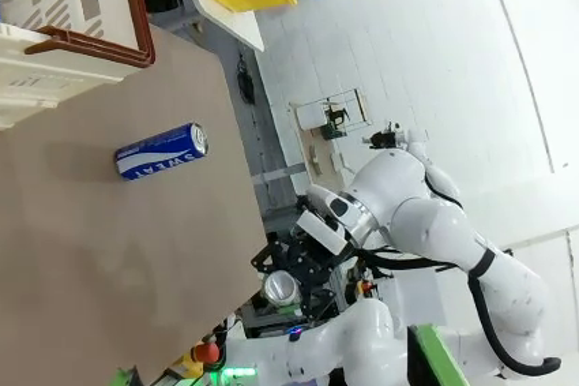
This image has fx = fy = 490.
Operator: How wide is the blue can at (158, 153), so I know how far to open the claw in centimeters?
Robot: The true width of the blue can at (158, 153) is 5.2 cm.
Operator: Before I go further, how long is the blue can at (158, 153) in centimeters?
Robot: The maximum extent of the blue can at (158, 153) is roughly 13.9 cm.
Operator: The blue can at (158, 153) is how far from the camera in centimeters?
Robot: From the look of it, the blue can at (158, 153) is 69.9 cm from the camera.
